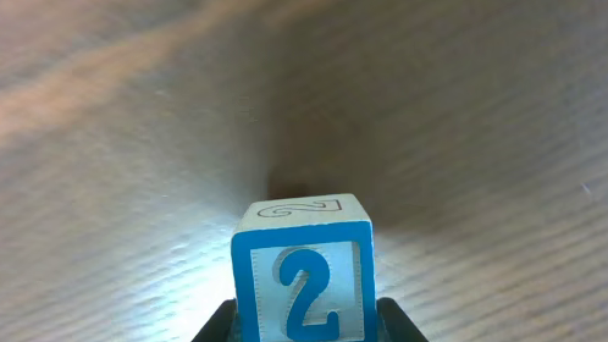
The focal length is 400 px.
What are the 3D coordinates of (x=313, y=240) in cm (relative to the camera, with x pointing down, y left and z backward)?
(1.4, -0.2, -8.1)

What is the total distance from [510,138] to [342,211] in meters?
0.059

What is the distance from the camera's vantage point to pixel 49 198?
4.92 inches

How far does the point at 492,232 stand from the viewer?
0.386 feet

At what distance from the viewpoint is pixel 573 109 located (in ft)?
0.365

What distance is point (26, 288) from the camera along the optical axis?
0.130 metres

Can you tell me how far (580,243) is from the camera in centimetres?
11.7

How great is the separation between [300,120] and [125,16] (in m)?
0.059

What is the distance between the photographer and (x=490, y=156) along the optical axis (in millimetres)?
115

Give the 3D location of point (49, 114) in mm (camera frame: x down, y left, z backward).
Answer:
(-17, 78, -121)

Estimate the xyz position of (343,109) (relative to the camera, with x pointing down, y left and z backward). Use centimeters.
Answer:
(-1.8, -1.1, -11.5)

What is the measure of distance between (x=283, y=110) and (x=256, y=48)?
0.019 m

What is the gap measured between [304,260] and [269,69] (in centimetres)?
5.9

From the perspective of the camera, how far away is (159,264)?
126mm

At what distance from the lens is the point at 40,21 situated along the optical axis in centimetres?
11.7

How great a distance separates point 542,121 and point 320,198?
0.067 m

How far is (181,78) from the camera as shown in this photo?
0.117m
